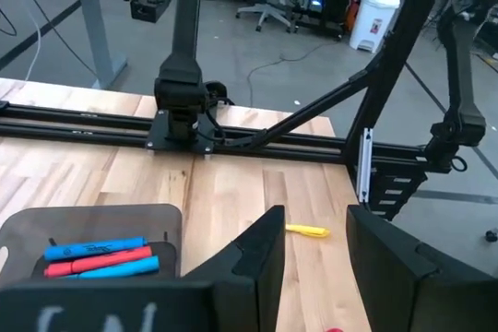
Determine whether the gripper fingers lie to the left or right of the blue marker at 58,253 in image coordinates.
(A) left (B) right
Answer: B
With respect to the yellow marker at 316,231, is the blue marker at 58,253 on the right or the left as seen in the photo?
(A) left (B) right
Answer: A
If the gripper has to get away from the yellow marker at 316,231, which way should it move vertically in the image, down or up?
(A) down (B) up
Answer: B
